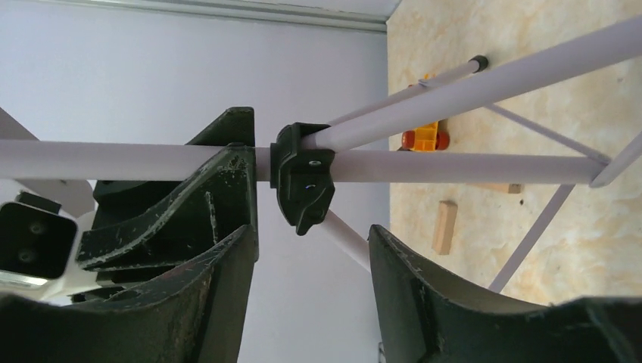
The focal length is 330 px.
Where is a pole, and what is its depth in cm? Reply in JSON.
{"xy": [612, 44], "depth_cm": 10.9}
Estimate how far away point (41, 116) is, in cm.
62.2
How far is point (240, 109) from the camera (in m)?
0.17
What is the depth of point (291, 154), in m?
0.15
